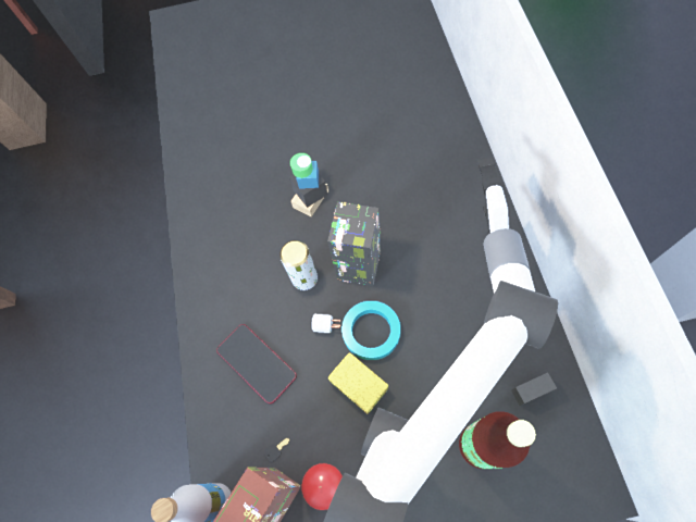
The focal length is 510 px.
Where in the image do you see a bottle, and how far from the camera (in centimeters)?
(191, 504), 73.5 centimeters

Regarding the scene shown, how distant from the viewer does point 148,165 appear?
2.28 meters

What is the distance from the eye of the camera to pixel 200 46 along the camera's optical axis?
4.308 feet

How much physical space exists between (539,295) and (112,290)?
1837 mm

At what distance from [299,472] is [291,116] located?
2.564 feet

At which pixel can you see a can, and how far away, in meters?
[299,264], 0.912 meters

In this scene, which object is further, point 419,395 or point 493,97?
point 493,97

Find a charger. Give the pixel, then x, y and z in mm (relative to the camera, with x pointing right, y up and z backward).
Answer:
(324,323), at (-44, -119, -964)

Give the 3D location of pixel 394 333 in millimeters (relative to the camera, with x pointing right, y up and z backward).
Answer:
(88, -137, -960)

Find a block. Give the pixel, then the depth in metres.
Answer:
[533, 388], 0.891 metres

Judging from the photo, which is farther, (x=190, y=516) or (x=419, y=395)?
(x=419, y=395)

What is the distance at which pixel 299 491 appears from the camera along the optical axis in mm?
888

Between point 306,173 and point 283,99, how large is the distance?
340 millimetres

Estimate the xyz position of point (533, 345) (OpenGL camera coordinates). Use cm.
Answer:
(24.7, -11.2, -67.5)

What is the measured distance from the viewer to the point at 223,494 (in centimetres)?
85.1

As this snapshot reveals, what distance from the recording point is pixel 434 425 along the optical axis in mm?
591

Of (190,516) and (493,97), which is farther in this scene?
(493,97)

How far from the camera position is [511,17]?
88.5cm

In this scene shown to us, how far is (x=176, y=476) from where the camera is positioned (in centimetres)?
176.4

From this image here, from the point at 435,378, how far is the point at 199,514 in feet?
1.50

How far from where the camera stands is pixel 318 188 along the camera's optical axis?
103.7 centimetres
